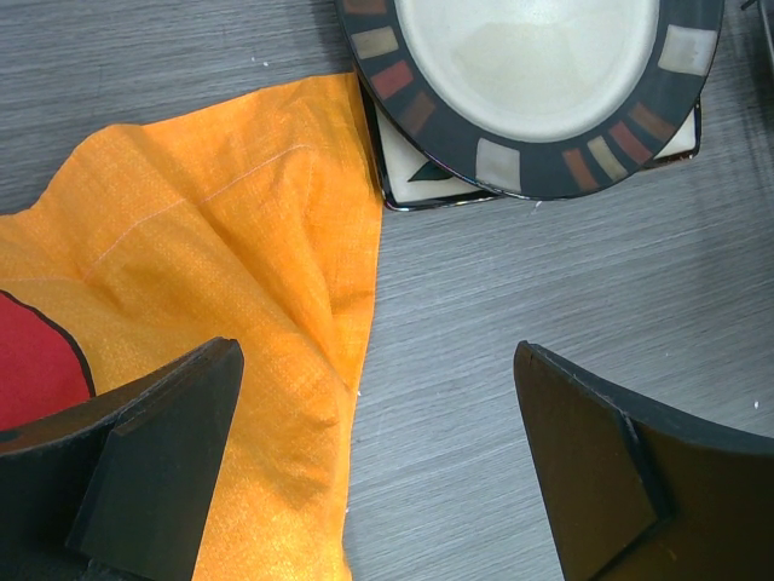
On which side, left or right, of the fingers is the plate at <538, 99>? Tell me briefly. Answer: The plate at <538, 99> lies to the gripper's right.
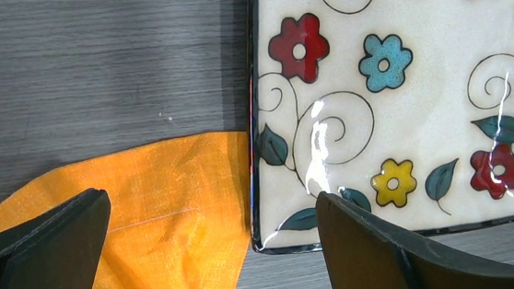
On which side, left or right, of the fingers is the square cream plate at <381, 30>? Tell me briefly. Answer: The square cream plate at <381, 30> lies to the gripper's right.
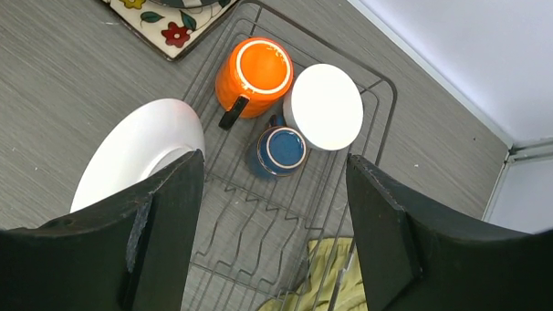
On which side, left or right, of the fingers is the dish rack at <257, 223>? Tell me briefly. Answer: The dish rack at <257, 223> lies to the gripper's left.
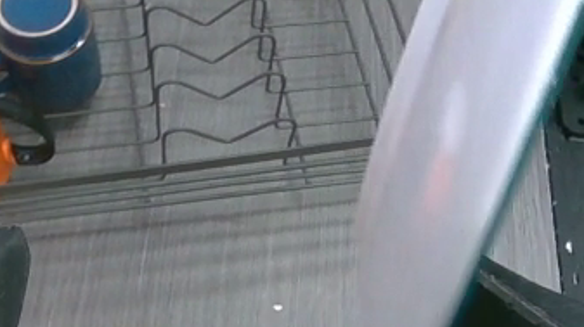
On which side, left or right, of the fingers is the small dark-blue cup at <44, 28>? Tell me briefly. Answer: The small dark-blue cup at <44, 28> lies to the gripper's left.
